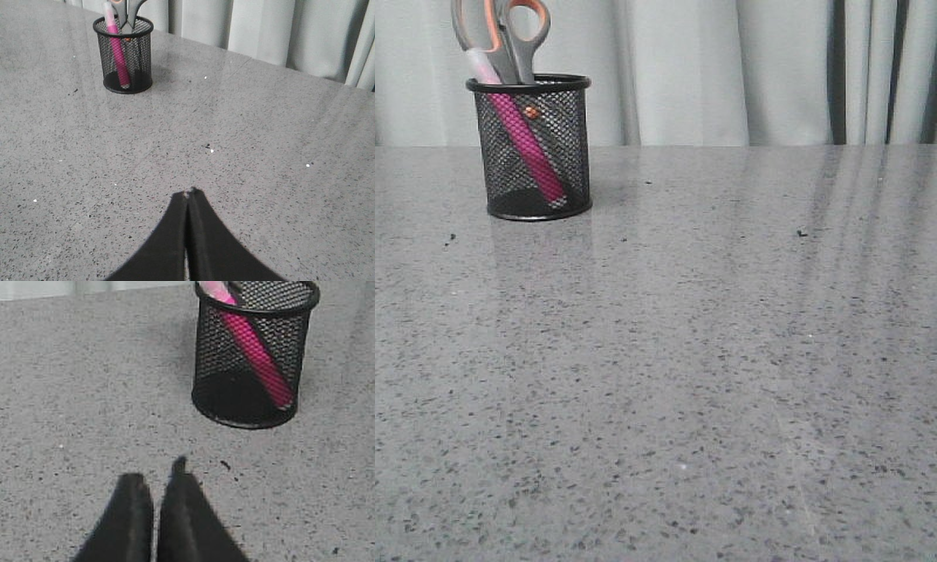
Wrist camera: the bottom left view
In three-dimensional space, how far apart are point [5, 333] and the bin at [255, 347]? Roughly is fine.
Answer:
26 cm
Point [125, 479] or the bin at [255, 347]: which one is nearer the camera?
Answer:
point [125, 479]
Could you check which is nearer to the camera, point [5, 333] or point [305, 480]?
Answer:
point [305, 480]
